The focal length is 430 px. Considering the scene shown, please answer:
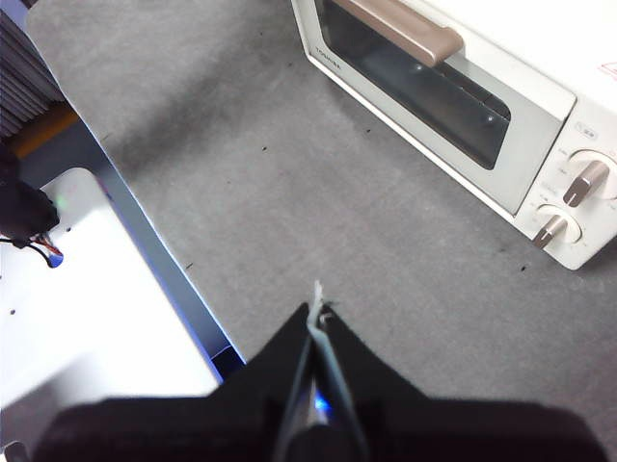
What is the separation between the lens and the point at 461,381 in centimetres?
37.4

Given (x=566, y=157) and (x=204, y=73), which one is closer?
(x=566, y=157)

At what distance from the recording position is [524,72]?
0.866 feet

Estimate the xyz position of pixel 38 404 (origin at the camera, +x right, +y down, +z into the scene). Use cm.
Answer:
(-27.4, 17.3, 42.9)

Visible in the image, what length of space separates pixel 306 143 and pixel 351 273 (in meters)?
0.165

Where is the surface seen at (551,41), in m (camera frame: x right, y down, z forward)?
(0.136, -0.109, 0.252)

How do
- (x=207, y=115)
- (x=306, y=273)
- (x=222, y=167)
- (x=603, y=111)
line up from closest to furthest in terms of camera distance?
(x=603, y=111) → (x=306, y=273) → (x=222, y=167) → (x=207, y=115)

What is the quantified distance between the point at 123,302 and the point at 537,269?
1.340 ft

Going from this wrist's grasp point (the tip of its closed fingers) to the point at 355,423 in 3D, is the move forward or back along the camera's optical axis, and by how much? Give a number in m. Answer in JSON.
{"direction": "back", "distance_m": 0.059}

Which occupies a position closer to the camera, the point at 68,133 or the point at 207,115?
the point at 207,115

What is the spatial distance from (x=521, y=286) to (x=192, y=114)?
420mm

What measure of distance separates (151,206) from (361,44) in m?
0.287

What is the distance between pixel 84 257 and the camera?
0.483 metres

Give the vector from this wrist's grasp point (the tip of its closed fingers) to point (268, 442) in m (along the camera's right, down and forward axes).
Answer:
(-0.007, 0.005, -0.071)

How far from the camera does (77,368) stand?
0.435m

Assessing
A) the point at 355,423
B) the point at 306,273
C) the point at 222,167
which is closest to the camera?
the point at 355,423

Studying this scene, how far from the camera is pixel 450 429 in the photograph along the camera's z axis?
0.177 feet

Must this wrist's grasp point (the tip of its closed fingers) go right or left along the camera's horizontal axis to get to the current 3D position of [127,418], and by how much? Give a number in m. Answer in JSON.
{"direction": "left", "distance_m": 0.023}

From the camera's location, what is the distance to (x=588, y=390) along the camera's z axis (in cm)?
35.5

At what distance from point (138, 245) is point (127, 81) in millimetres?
248

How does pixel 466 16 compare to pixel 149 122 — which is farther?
pixel 149 122

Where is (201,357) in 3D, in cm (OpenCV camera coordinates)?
(-11.0, 12.4, 42.0)

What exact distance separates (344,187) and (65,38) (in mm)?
497

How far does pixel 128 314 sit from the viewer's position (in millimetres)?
448

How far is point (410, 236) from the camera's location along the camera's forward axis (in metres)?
0.434

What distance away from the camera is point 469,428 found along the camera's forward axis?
2.13 inches

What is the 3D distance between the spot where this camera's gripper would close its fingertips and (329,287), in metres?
0.295
